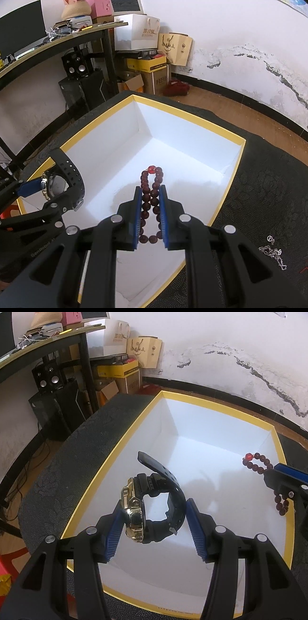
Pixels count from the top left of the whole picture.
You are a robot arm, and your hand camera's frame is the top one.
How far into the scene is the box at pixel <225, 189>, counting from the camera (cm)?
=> Around 15.6 centimetres.
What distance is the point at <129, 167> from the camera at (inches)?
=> 12.1 inches.
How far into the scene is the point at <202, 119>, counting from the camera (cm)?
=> I'd estimate 22.8 centimetres.
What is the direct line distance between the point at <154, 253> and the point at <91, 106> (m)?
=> I get 1.022 metres.
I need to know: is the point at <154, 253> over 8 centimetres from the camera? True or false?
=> true
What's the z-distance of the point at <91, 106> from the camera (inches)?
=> I'd say 37.5 inches.
